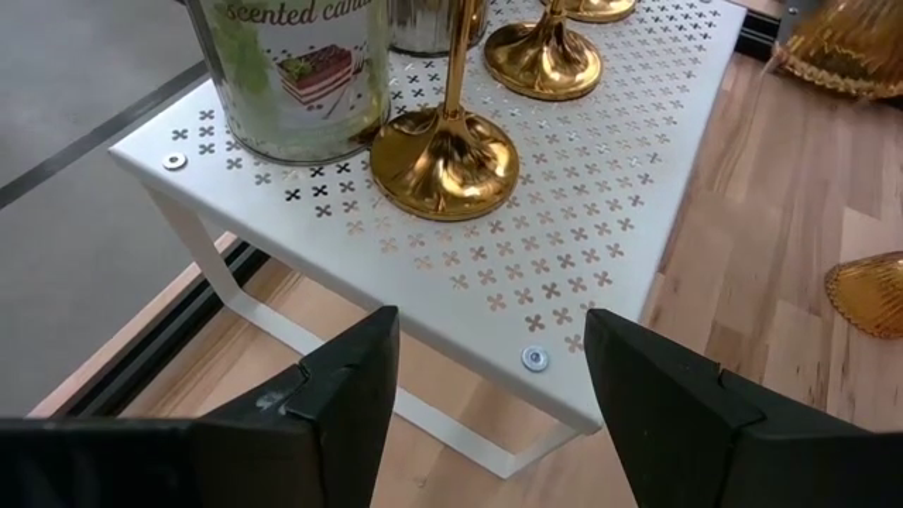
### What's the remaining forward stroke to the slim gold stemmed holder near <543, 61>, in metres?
Approximately 0.166 m

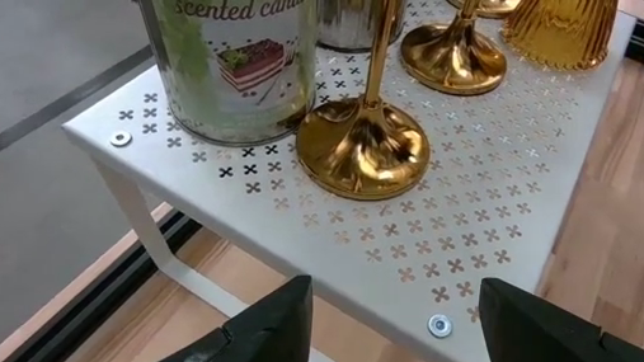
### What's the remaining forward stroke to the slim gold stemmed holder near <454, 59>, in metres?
Approximately 0.166 m

